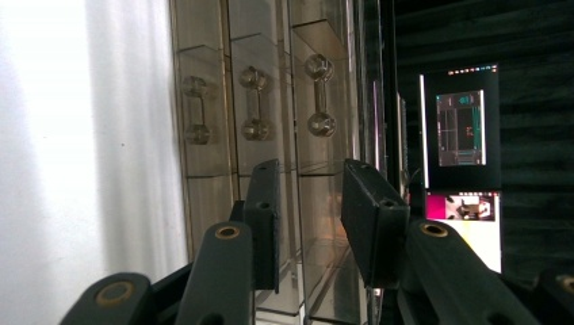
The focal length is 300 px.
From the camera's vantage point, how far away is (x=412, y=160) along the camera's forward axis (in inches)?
61.50

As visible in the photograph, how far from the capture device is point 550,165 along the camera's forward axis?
5.084ft

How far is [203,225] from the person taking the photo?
168 mm

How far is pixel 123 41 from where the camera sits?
0.457ft

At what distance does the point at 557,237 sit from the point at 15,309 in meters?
2.15

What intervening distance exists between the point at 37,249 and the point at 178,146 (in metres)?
0.08

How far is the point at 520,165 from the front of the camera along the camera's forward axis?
5.215 ft

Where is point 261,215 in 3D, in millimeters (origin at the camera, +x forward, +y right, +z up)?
(73, -6, -13)

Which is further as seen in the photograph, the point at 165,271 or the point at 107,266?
the point at 165,271

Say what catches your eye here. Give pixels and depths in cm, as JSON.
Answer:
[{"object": "drawer handles", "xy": [253, 103], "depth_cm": 14.6}]

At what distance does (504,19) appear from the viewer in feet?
5.19

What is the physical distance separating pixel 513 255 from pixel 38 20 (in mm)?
2106

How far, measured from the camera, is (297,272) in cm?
13.7

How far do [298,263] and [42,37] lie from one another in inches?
5.37

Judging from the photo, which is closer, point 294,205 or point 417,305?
point 417,305

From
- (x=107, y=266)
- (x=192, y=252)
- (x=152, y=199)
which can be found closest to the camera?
(x=107, y=266)

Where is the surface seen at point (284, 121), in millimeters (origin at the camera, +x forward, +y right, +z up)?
(144, -1, 20)

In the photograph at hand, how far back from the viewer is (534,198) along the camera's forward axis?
1.58 meters
